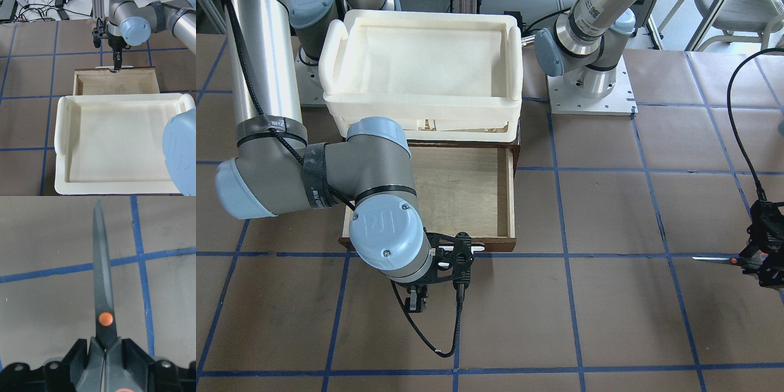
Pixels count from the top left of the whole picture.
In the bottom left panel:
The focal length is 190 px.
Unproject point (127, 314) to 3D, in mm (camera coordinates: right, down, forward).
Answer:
(44, 30, 286)

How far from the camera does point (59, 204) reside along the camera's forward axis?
0.260m

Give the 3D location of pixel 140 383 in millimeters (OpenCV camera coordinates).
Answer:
(25, 52, 111)

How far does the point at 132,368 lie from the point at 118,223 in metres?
0.204

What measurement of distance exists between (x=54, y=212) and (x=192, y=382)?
9.98 inches

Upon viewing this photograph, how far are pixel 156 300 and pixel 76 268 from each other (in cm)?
12.6

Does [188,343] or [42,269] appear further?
[188,343]

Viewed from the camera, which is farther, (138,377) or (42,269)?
(42,269)

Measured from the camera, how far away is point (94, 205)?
26.0 centimetres

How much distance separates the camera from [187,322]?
0.289 m

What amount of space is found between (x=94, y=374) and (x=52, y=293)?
0.171 m

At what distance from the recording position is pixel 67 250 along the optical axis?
0.270 meters

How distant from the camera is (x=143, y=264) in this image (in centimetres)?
27.4

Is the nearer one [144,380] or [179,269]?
[144,380]

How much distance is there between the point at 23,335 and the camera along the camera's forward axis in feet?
0.937

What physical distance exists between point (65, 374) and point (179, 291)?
23.8cm

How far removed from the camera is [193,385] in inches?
3.85

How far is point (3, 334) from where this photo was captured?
284 millimetres

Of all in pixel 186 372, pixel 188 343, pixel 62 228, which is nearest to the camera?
pixel 186 372

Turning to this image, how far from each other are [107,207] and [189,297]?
0.572 feet

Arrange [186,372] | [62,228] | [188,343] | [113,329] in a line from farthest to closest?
[188,343], [62,228], [113,329], [186,372]

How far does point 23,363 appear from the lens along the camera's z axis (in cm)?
10.1

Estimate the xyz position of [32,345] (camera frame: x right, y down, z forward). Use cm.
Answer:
(-10.1, 7.9, 28.8)
